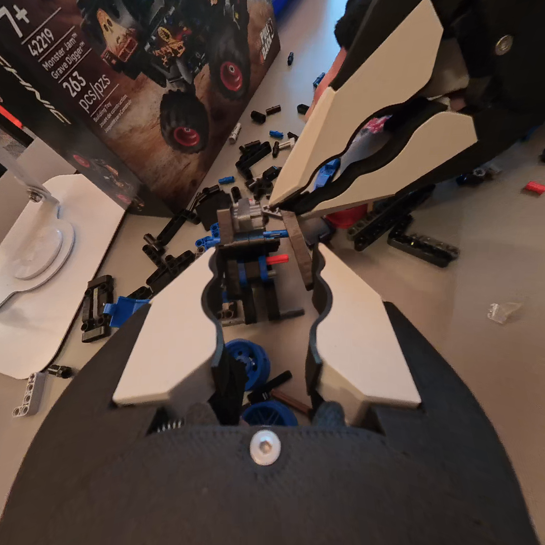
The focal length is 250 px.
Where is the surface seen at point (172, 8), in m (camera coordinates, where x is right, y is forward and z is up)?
(-0.072, 0.179, 0.189)

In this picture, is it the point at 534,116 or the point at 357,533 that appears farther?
the point at 534,116

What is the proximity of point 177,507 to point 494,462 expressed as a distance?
0.201 feet

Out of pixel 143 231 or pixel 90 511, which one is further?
pixel 143 231

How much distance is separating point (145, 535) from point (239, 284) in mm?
106

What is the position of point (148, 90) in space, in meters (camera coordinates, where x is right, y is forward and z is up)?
(-0.090, 0.180, 0.132)

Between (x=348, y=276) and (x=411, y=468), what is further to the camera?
(x=348, y=276)

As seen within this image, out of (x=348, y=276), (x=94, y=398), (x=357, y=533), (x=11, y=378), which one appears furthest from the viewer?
(x=11, y=378)

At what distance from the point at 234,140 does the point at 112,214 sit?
0.151 meters

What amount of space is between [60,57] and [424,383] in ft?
0.730

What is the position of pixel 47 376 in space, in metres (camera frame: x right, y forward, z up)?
(-0.187, 0.205, -0.087)

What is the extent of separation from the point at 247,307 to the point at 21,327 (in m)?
0.234

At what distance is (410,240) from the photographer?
6.61 inches

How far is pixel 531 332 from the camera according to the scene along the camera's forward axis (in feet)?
0.451

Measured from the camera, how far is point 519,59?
10.1 cm

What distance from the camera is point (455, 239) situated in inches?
6.60

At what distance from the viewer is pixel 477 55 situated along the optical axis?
107 mm

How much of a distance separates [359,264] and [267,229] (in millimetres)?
79

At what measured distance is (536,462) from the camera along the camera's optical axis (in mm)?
117

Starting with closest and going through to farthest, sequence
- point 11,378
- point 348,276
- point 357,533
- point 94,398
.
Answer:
point 357,533 → point 94,398 → point 348,276 → point 11,378

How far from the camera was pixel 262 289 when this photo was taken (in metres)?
0.171

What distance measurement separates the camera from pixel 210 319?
8.8 cm

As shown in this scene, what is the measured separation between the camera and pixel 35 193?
0.276 m
